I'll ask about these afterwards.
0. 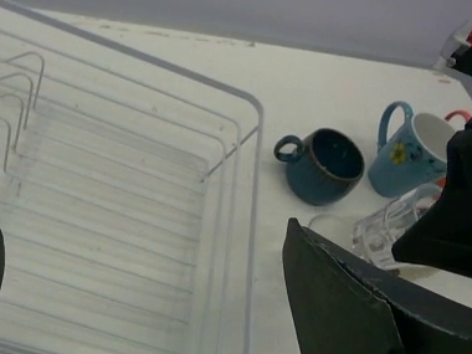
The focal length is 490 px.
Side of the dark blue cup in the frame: right.
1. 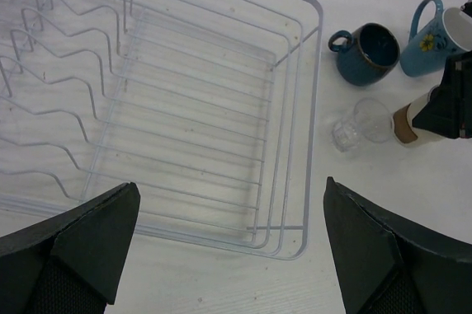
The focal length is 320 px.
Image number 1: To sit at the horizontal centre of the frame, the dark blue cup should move left.
